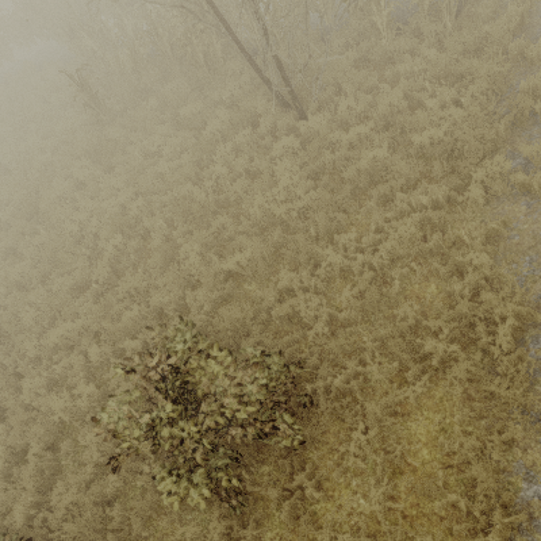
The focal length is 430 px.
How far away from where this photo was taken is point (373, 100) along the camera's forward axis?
372 inches

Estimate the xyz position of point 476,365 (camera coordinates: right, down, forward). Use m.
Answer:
(2.78, 1.31, 5.74)

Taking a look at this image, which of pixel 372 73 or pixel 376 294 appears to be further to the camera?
pixel 372 73

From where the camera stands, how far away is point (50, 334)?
861 centimetres

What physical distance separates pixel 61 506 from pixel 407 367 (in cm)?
586

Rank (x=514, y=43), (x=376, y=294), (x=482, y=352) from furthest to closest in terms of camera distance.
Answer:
(x=514, y=43) → (x=376, y=294) → (x=482, y=352)

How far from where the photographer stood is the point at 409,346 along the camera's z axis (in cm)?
593

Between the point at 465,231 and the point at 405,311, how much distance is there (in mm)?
1669

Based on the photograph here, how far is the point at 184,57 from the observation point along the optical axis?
44.5ft

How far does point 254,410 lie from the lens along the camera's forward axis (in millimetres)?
4740

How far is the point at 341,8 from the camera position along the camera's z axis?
1259 centimetres

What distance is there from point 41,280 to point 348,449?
900 centimetres

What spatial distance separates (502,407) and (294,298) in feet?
10.8

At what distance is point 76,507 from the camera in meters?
6.57

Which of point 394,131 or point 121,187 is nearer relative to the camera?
point 394,131

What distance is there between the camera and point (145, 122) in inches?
507

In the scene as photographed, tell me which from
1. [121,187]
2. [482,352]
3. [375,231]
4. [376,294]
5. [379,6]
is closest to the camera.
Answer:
[482,352]

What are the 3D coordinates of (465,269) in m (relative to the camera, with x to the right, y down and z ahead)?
(2.85, 0.03, 6.41)

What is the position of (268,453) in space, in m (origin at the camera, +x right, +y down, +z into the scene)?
(-0.03, 2.54, 5.66)

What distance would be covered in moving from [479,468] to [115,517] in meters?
5.23

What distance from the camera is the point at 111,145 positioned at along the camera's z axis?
12.8 m

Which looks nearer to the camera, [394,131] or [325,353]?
[325,353]

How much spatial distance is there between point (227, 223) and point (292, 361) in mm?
3754
